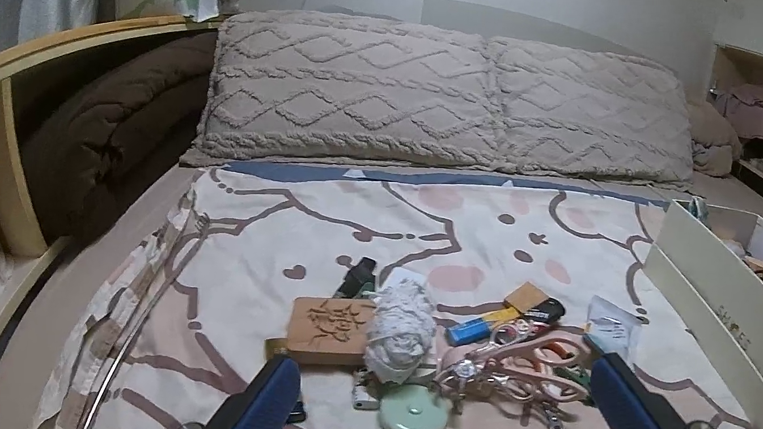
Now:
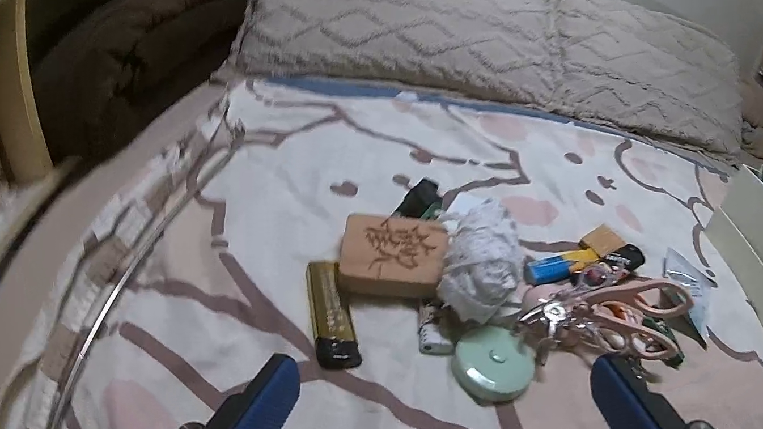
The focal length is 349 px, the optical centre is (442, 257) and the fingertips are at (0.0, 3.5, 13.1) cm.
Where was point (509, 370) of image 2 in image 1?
[425, 420]
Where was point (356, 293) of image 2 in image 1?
[303, 364]
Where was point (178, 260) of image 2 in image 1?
[162, 340]
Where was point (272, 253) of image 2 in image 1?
[236, 333]
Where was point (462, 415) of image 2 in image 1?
out of view
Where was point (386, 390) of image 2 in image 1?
out of view
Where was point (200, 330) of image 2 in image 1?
[184, 395]
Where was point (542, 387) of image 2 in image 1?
out of view
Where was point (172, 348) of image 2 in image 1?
[163, 409]
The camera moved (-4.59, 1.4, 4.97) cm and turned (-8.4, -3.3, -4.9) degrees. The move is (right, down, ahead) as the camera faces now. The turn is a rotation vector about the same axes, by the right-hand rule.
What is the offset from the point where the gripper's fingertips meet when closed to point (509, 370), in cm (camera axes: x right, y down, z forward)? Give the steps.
Match in image 1: (425, 420)
Lens distortion: too large to triangulate
Depth by eye ≈ 19.1 cm
Right of the camera ≈ 3.9 cm
Down from the camera ≈ 6.5 cm
From the fingertips = (right, down, depth) − fingertips = (3.9, 6.5, 19.1) − (0.0, 3.5, 13.1) = (3.9, 3.0, 6.0) cm
Would closing now pinch that exact spot? no
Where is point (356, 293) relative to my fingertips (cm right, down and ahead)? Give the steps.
Match in image 1: (303, 364)
Lens distortion: too large to triangulate
Depth by eye ≈ 22.1 cm
Right of the camera ≈ -5.6 cm
Down from the camera ≈ 2.3 cm
From the fingertips = (right, down, depth) − fingertips = (-5.6, 2.3, 22.1) − (0.0, 3.5, 13.1) = (-5.6, -1.2, 9.0) cm
Would closing now pinch that exact spot? no
